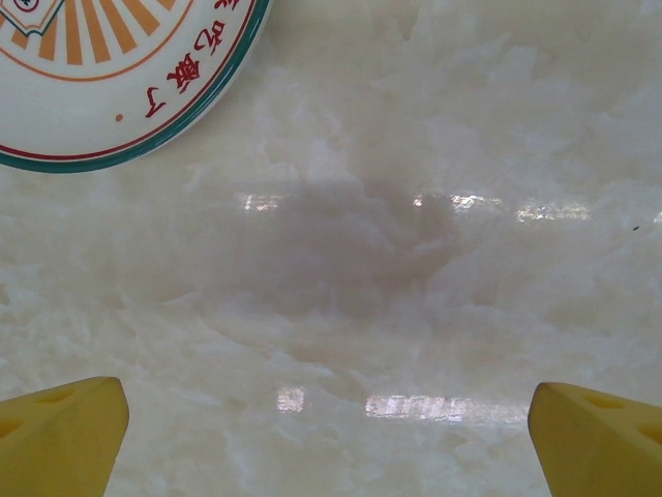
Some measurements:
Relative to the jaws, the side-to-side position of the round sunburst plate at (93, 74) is 10.6 cm to the left.
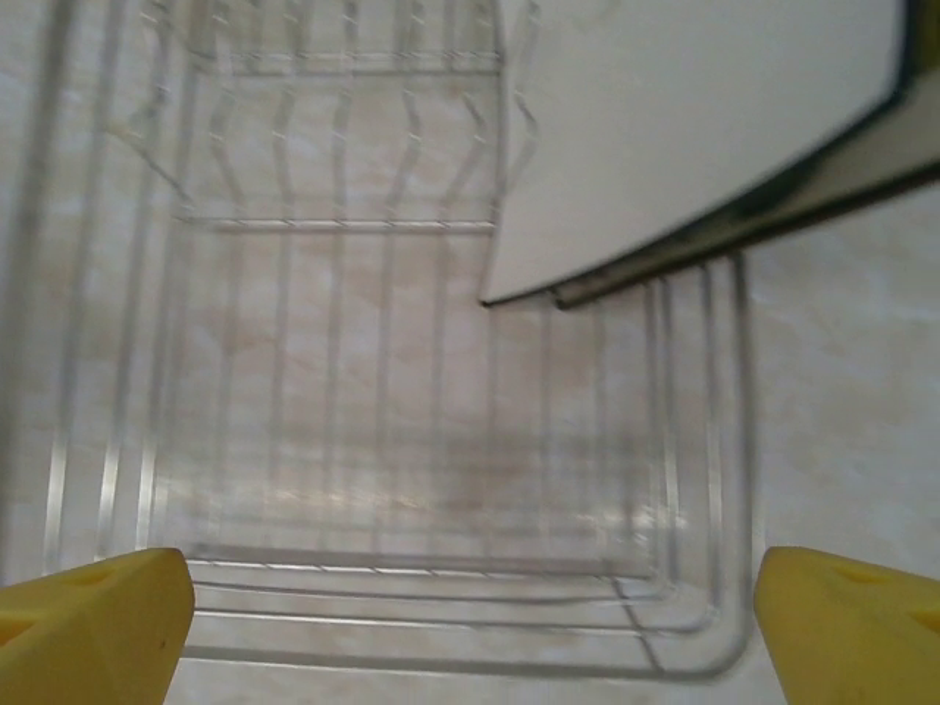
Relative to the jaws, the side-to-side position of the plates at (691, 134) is 7.5 cm to the right.
